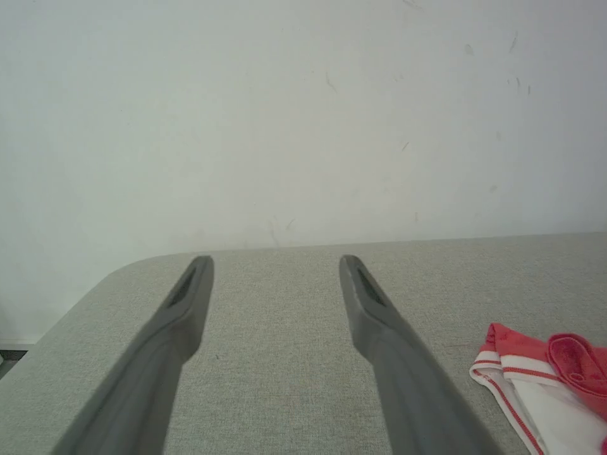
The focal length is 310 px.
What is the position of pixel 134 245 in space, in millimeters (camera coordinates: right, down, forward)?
(-336, 36, 599)

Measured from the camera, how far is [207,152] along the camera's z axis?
50.5cm

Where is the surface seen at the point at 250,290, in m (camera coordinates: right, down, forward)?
(-0.063, 0.075, 0.370)

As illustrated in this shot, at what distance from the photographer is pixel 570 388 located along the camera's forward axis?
0.19 metres

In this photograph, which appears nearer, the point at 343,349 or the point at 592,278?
the point at 343,349

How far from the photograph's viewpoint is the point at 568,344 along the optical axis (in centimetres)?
21.2

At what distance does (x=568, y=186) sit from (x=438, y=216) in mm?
215

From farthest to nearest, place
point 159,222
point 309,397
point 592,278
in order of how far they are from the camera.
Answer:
point 159,222
point 592,278
point 309,397

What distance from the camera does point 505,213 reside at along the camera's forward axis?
1.795ft

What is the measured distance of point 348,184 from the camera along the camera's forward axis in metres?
0.53

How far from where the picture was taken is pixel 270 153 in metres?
0.50

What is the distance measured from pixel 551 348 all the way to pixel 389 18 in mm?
418

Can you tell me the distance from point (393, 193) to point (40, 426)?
52.0cm

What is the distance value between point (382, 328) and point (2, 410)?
1.172 feet

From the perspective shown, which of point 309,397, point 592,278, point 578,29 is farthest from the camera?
point 578,29

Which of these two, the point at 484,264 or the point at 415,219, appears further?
the point at 415,219

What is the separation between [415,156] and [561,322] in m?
0.31

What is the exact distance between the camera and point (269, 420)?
0.721ft

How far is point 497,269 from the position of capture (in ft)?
1.14

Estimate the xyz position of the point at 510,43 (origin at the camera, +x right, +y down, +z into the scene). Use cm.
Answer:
(28.6, -25.4, 42.2)

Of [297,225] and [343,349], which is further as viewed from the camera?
[297,225]

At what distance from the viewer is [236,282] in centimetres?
38.8

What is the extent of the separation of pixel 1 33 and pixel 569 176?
92.8cm
